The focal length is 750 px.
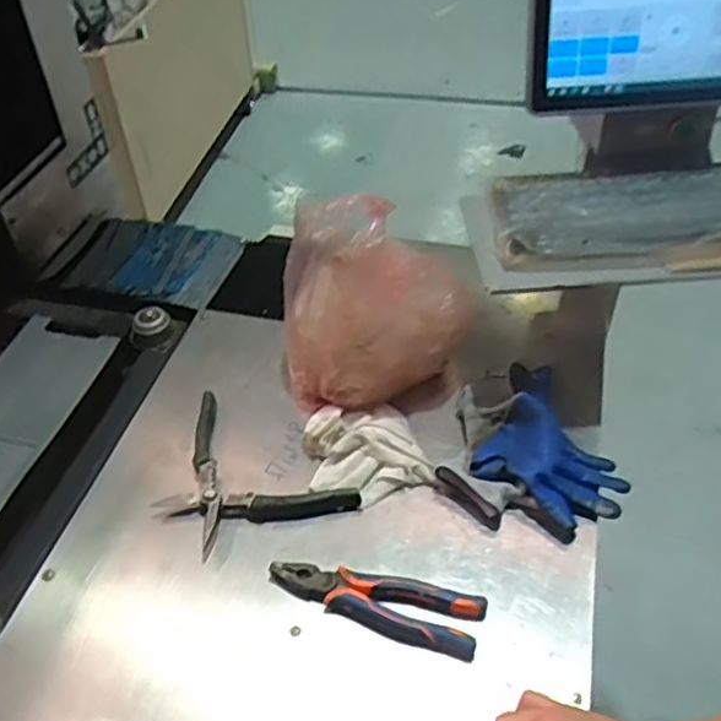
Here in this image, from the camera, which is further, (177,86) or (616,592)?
(177,86)

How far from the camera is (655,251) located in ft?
2.432

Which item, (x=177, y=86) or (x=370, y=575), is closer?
(x=370, y=575)

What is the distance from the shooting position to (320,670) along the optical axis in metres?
0.638

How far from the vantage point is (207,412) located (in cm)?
81.1

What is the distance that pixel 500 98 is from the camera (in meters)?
2.376

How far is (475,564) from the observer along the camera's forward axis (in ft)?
2.269

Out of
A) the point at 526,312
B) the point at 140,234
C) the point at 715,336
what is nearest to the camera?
the point at 526,312

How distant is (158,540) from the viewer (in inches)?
27.90

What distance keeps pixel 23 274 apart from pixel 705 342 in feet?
4.724

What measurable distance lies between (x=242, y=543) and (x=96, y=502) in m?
0.151

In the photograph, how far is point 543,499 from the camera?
716 mm

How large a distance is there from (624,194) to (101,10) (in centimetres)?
164.7

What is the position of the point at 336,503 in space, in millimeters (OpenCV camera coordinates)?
(-24, 141, 734)

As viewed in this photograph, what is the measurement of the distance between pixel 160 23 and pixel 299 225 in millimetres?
1735

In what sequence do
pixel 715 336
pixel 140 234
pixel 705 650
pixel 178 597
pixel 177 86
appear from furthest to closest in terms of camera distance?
pixel 177 86 → pixel 715 336 → pixel 705 650 → pixel 140 234 → pixel 178 597

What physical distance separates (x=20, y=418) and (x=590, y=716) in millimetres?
649

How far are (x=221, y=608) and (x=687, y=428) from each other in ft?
4.792

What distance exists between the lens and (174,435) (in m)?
0.791

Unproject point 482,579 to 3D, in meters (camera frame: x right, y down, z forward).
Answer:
(0.112, 0.202, 0.682)

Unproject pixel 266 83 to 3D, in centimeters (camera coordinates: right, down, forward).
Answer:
(-33.0, -97.0, 267.0)

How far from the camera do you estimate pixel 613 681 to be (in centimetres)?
143.2

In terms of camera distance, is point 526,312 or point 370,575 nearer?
point 370,575
